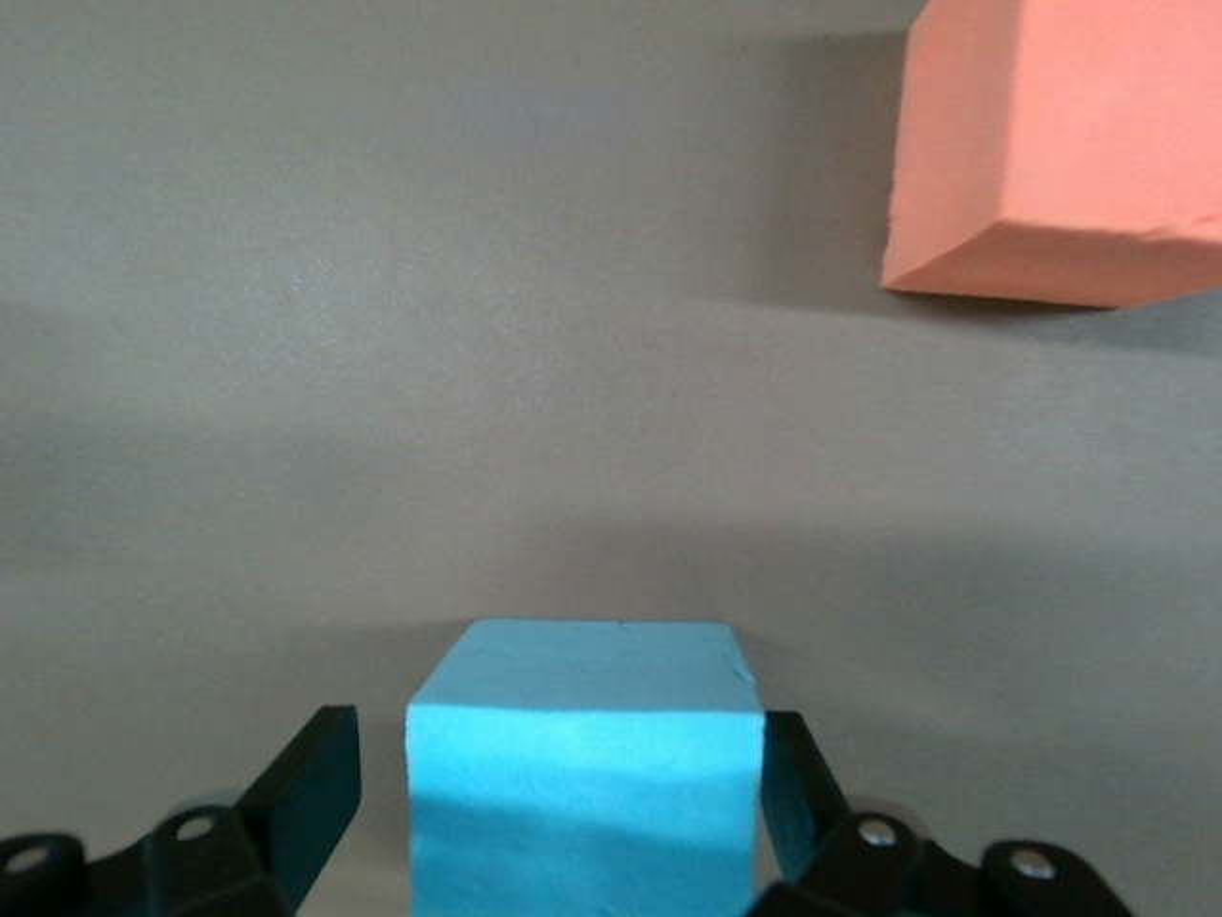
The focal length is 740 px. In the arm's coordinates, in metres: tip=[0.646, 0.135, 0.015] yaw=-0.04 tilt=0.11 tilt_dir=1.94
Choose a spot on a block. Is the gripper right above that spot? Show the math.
Block: at (585, 767)
Going straight down, the gripper lands at: (567, 730)
Gap right in the image ≈ 0.007 m
Gap up in the image ≈ 0.007 m, ignoring height (the point only appears below the landing spot because of the viewpoint)
Image right, in the arm's axes = (cos(yaw), sin(yaw)) = (cos(-0.04), sin(-0.04)) = (0.999, -0.040)
Image up, in the arm's axes = (-sin(yaw), cos(yaw)) = (0.040, 0.999)
Move = gap right * image right + gap up * image up = 0.007 * (0.999, -0.040) + 0.007 * (0.040, 0.999) = (0.007, 0.007) m
Target = tip + move = (0.646, 0.135) + (0.007, 0.007) = (0.653, 0.142) m
Length of the move = sqrt(0.007^2 + 0.007^2) = 0.010 m
Lined up (within 0.02 m)? 0.010 < 0.02, so yes
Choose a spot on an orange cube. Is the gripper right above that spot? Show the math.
Orange cube: at (1058, 142)
Going straight down, the gripper lands at: (567, 730)
Gap right in the image ≈ 0.086 m
Gap up in the image ≈ 0.112 m
Image right, in the arm's axes = (cos(yaw), sin(yaw)) = (cos(-0.04), sin(-0.04)) = (0.999, -0.040)
Image up, in the arm's axes = (-sin(yaw), cos(yaw)) = (0.040, 0.999)
Move = gap right * image right + gap up * image up = 0.086 * (0.999, -0.040) + 0.112 * (0.040, 0.999) = (0.090, 0.108) m
Target = tip + move = (0.646, 0.135) + (0.090, 0.108) = (0.736, 0.243) m
Length of the move = sqrt(0.090^2 + 0.108^2) = 0.141 m
Lined up (within 0.02 m)? 0.141 >= 0.02, so no
